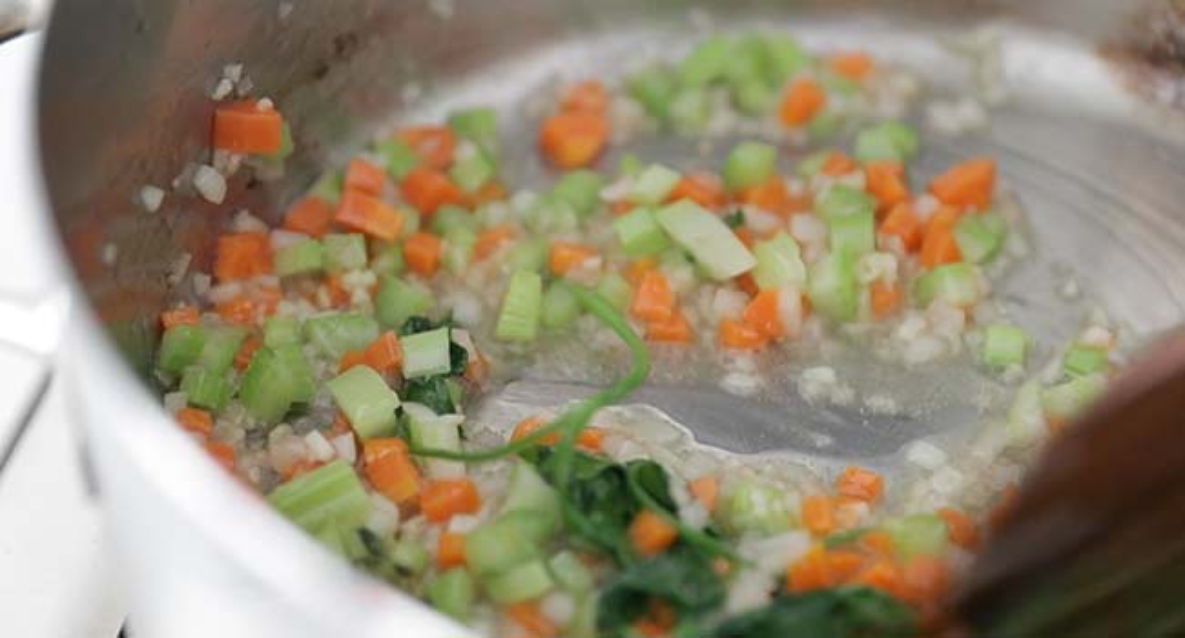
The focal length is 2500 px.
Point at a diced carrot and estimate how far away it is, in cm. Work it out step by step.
Location: (573, 139)
Edges: (540, 146), (607, 130)
Span in the image = sqrt((607 - 540)^2 + (146 - 130)^2) = 69 px
Physical span ≈ 1.3 cm
Depth = focal length * physical span / span in the image = 2500 * 1.3 / 69 = 47.1 cm
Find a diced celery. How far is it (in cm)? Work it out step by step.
Location: (706, 239)
Edges: (664, 206), (748, 270)
Span in the image = sqrt((748 - 664)^2 + (270 - 206)^2) = 106 px
Physical span ≈ 1.9 cm
Depth = focal length * physical span / span in the image = 2500 * 1.9 / 106 = 44.8 cm
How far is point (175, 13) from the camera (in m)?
0.425
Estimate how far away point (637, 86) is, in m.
0.489
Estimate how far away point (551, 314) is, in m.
0.446
